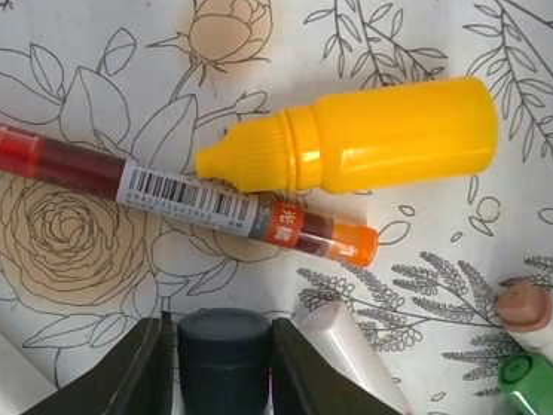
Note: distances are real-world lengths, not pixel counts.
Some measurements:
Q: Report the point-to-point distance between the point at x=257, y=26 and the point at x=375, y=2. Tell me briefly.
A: Just about 0.026 m.
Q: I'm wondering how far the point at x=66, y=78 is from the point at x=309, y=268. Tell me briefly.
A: Roughly 0.070 m.
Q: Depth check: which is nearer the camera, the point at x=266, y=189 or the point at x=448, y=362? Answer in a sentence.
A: The nearer one is the point at x=266, y=189.
